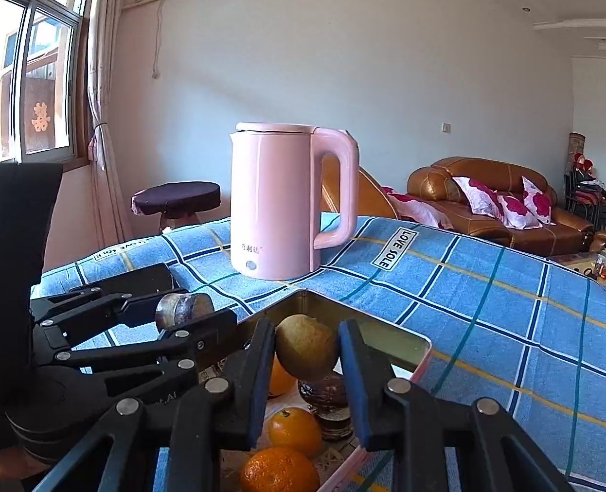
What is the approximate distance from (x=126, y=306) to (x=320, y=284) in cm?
28.1

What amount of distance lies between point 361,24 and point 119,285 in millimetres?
2601

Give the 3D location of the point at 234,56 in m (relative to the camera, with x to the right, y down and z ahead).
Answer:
(-0.523, -1.440, 1.896)

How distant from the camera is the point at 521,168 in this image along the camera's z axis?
8.173ft

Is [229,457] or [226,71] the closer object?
[229,457]

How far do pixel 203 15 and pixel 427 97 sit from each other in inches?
79.80

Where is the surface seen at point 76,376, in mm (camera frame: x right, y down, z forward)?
(-88, 50, 82)

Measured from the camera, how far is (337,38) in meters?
1.98

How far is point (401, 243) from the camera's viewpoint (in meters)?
0.45

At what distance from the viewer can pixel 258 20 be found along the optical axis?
181.3cm

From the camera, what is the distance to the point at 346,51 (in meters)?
2.04

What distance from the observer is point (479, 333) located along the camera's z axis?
0.29 meters

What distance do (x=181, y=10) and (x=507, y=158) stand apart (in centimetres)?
347.7

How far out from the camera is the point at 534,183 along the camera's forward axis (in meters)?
2.44

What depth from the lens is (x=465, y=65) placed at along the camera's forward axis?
221.9cm

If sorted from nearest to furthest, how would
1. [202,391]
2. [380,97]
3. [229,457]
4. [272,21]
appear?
[202,391]
[229,457]
[272,21]
[380,97]

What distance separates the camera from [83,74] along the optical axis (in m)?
1.32

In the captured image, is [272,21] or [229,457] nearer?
[229,457]

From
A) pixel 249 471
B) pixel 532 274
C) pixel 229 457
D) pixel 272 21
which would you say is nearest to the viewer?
pixel 249 471

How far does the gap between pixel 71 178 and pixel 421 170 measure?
269.1 cm

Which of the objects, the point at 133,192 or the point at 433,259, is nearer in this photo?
the point at 433,259

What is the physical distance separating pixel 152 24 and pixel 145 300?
2512 millimetres

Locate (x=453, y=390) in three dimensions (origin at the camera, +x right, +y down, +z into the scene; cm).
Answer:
(13.7, 13.1, 22.4)
